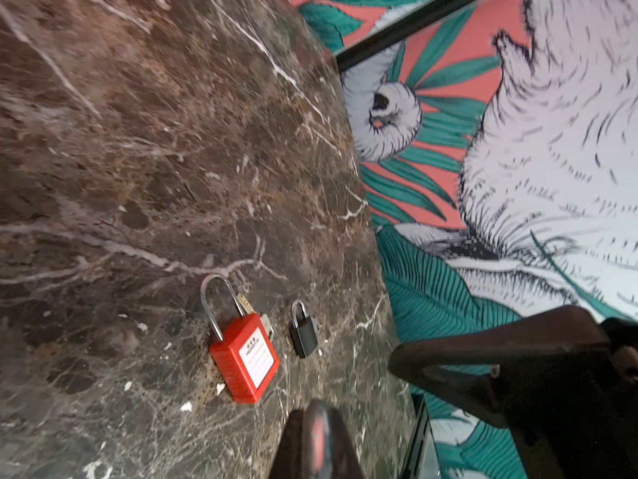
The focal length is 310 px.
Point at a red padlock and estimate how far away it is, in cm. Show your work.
Pixel: (246, 358)
Opposite edges: (209, 349), (262, 325)
Size in pixels = sqrt((262 - 209)^2 + (349 - 325)^2) = 58 px
Real size ≈ 4.0 cm
Depth = focal length * real size / size in pixels = 310 * 4.0 / 58 = 21.4 cm
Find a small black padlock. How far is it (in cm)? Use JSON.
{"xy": [305, 339], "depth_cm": 30.5}
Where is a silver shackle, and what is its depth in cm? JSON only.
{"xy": [212, 275], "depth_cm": 21.5}
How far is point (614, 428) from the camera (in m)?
0.110
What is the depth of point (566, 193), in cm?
56.0
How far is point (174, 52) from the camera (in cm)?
24.7
